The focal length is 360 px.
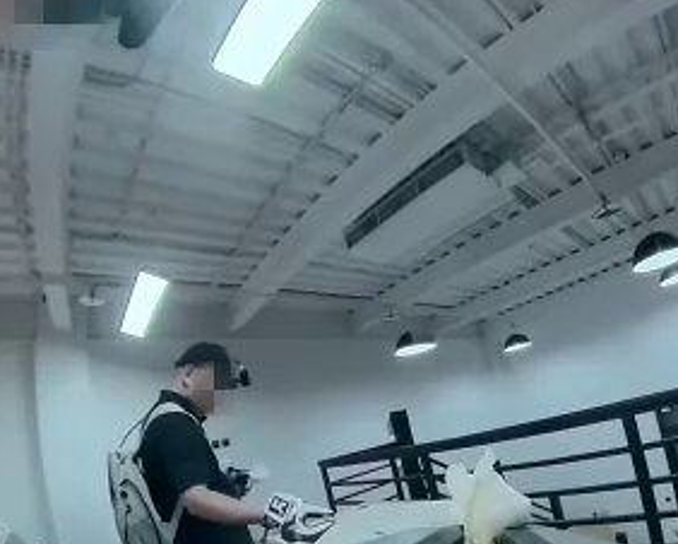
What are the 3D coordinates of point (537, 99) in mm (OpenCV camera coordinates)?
(1109, -1122, 1965)

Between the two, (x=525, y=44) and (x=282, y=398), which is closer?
(x=525, y=44)

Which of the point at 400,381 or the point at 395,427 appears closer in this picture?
the point at 395,427

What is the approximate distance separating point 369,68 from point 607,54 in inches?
52.04

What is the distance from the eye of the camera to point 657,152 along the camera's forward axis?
2.090m

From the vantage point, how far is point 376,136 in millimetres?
2316

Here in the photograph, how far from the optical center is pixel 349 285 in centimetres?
438.0

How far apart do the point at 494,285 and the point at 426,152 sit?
10.556 feet

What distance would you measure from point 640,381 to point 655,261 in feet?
8.670

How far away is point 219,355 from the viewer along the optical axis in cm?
142.7

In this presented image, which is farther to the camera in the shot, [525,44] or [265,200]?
[265,200]

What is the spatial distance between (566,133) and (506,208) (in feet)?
3.716

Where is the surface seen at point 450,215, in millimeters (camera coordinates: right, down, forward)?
(785, -433, 2608)

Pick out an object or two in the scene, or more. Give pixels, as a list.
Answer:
- tissue (486, 528)

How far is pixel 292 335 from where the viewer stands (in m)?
4.702

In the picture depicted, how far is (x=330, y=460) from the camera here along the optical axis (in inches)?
118.13

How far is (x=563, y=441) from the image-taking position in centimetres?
399.9

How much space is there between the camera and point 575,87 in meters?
1.843
